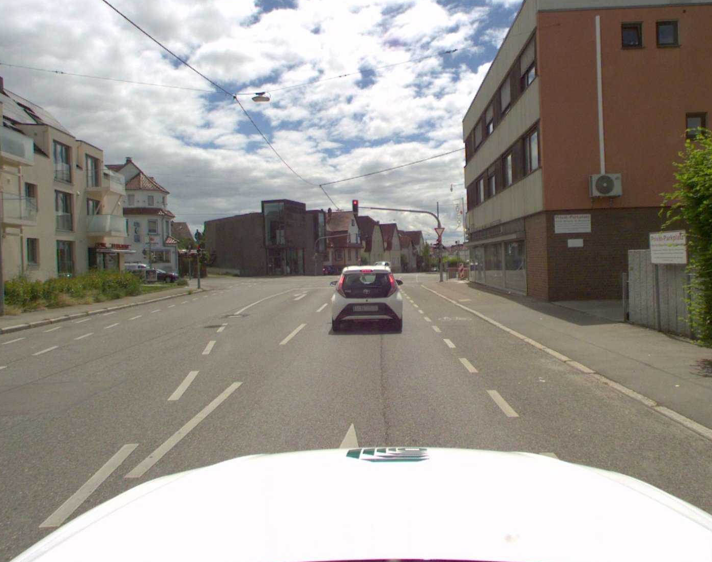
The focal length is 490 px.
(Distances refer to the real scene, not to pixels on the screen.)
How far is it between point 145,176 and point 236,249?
14.9m

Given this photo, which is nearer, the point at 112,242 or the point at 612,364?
the point at 612,364

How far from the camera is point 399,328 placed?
10.9 meters

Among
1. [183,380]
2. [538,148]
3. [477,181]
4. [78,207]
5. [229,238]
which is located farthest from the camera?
[229,238]

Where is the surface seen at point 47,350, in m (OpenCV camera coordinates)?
(-6.12, 1.35, 10.25)

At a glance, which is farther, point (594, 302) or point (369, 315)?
point (594, 302)

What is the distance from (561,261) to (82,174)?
28467 mm

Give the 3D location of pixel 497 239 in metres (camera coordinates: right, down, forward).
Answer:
(6.46, -1.88, 21.91)

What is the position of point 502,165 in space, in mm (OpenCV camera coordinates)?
(6649, -5158, 21660)

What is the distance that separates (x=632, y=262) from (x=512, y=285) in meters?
11.8

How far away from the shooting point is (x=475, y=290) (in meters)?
24.0

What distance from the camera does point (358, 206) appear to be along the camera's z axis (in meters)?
36.5

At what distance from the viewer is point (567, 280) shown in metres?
15.9

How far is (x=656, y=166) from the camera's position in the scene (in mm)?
15421

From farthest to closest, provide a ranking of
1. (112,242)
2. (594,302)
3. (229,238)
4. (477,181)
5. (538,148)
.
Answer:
(229,238) > (112,242) > (477,181) > (538,148) > (594,302)

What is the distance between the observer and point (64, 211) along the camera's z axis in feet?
96.9

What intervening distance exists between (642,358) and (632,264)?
4.12 m

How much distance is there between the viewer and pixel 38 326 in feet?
48.7

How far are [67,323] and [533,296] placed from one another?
1545cm

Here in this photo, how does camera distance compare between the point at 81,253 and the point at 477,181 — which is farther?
the point at 81,253

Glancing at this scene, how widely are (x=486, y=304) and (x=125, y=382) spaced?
1269cm

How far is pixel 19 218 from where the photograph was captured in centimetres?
2344

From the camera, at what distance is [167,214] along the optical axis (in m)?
58.5
